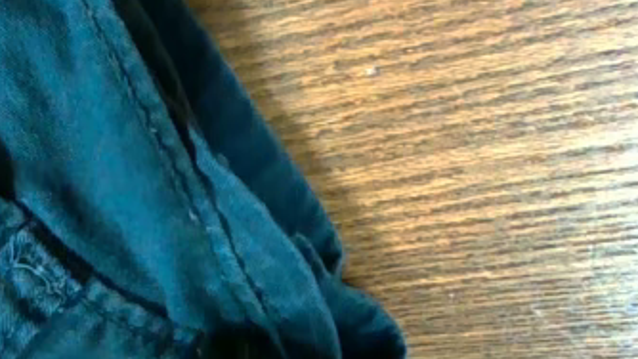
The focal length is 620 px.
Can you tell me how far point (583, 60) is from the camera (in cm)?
8.3

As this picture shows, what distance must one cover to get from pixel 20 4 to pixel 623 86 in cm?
8.3

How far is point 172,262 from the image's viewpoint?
0.092 meters

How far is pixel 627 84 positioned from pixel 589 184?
0.045 ft

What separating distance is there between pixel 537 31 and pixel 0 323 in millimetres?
93

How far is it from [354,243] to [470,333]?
0.071 ft

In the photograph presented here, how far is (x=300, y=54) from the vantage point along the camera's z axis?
0.086 m

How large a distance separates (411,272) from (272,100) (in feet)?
0.106

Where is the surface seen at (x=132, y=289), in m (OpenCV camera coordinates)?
(-0.029, 0.017, 0.095)

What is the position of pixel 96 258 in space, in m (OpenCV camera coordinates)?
(-0.035, 0.012, 0.094)

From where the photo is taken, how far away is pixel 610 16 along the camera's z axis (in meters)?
0.081

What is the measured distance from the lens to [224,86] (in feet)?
0.283

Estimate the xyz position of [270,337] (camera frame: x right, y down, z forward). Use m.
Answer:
(-0.007, 0.023, 0.092)

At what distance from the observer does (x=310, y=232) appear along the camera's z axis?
91mm

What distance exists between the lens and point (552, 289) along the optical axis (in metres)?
0.093

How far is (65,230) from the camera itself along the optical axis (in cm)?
9.3

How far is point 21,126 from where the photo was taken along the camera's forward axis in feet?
0.291
